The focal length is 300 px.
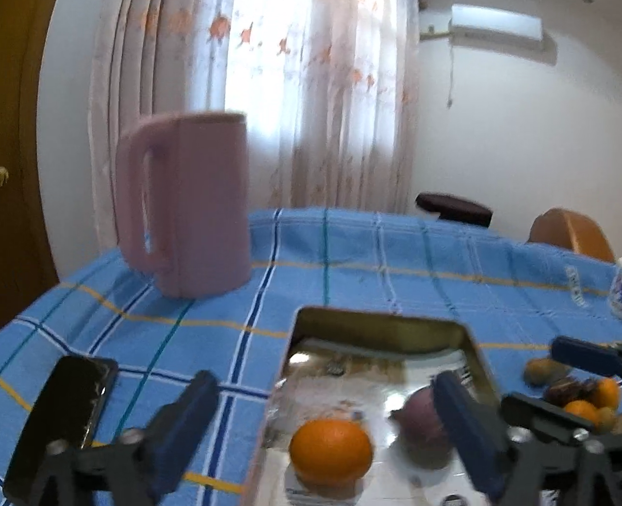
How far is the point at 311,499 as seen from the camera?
4.90 inches

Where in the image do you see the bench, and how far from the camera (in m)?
(371,257), 0.422 m

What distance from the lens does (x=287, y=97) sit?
120.1 centimetres

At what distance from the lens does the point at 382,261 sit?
1.367 ft

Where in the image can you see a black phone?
(60, 418)

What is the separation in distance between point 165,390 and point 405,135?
2432mm

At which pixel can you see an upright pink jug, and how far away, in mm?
(191, 205), 298 mm

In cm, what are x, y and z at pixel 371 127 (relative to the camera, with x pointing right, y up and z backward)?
(39.3, 85.3, -185.1)

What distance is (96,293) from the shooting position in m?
0.280

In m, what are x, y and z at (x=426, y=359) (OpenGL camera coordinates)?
(0.104, -0.094, -0.240)

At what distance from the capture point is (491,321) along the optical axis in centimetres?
30.3

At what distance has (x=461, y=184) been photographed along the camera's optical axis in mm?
2303

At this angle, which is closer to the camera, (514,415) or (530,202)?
(514,415)

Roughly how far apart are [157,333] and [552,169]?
8.950 feet

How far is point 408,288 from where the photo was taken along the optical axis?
36.9cm

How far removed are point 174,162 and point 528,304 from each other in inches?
19.27

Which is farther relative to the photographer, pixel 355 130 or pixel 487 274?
pixel 355 130

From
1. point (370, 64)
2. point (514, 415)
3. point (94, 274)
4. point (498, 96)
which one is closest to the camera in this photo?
point (514, 415)

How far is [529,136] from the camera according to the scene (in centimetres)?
182.1

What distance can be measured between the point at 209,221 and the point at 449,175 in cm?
250.0
